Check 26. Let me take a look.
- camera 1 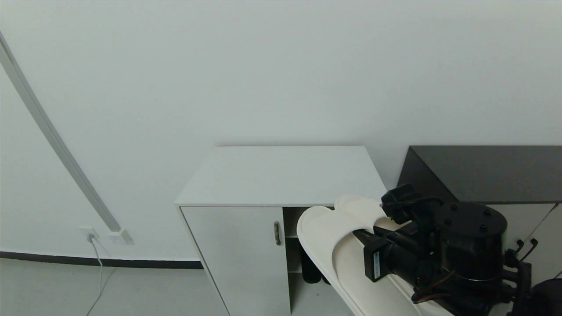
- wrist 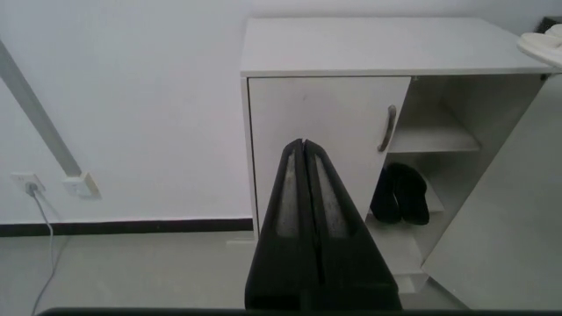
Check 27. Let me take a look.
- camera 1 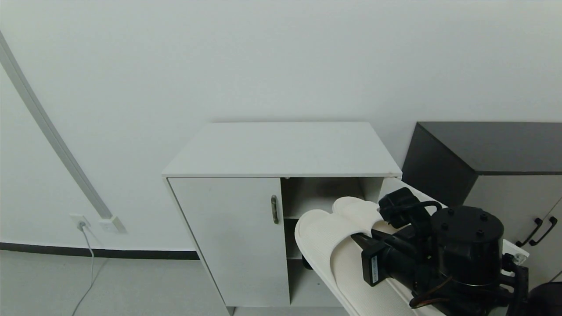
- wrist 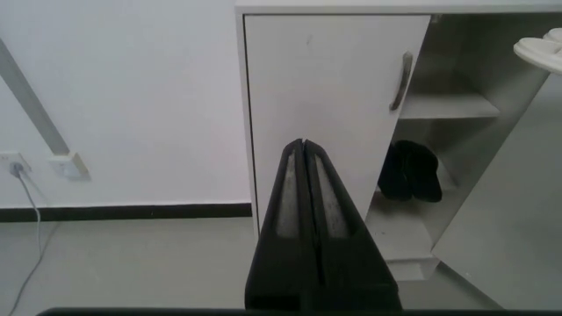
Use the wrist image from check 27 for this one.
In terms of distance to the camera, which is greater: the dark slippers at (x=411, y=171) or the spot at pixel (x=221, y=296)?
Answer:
the spot at pixel (x=221, y=296)
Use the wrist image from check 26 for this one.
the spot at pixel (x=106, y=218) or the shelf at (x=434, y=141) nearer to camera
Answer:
the shelf at (x=434, y=141)
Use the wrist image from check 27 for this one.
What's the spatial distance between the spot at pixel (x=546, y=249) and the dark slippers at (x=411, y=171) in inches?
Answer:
13.2 inches
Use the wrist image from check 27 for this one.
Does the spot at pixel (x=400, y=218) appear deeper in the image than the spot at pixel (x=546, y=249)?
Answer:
yes
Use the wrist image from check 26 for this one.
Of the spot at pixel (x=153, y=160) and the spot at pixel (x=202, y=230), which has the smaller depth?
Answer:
the spot at pixel (x=153, y=160)
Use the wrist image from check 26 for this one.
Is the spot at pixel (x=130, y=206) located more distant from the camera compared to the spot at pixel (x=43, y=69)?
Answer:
yes
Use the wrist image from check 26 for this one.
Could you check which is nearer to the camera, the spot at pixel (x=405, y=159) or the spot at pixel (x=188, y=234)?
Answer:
the spot at pixel (x=405, y=159)
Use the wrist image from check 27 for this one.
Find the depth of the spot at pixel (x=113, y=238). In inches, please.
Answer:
42.9 inches
